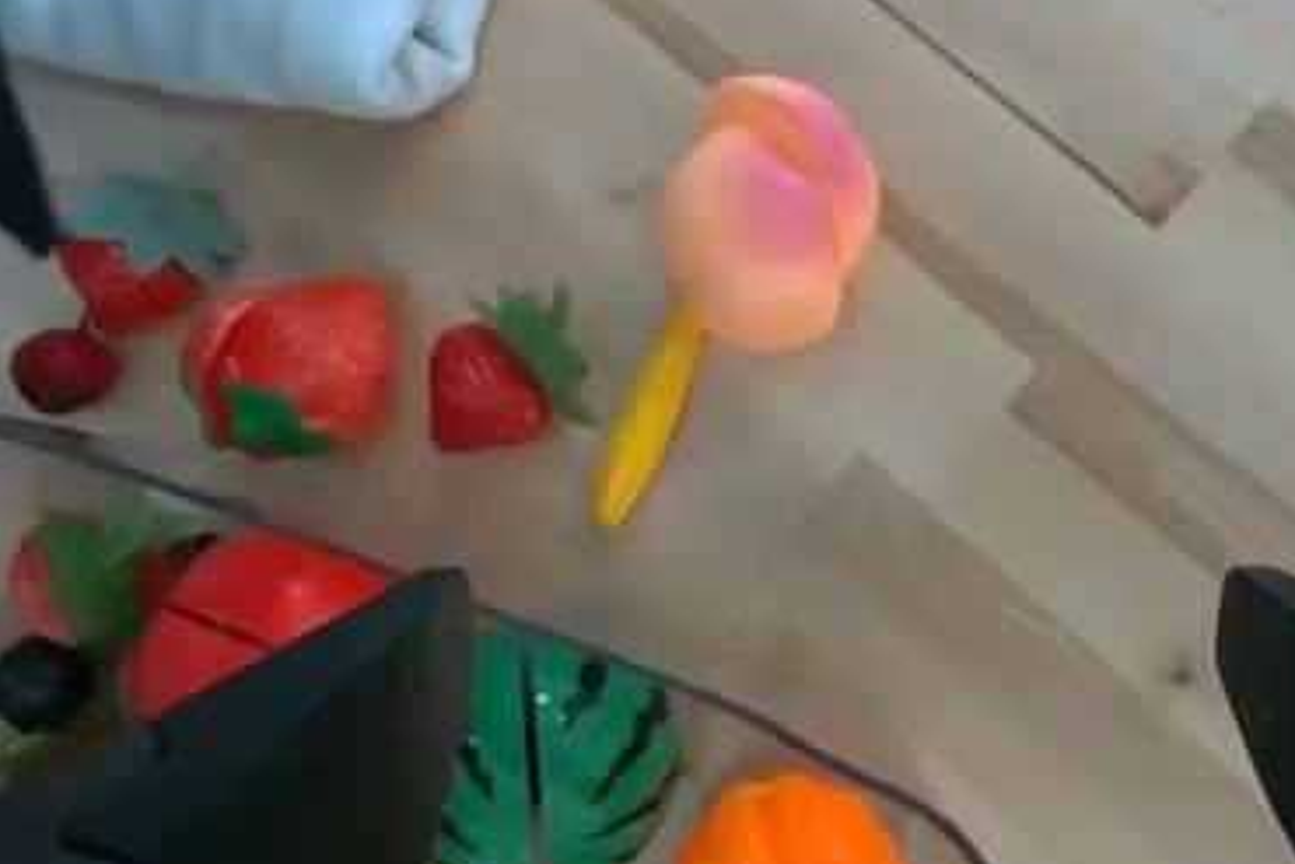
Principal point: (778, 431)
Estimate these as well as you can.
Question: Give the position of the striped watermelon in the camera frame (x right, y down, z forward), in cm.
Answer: (-4.1, 6.0, 22.9)

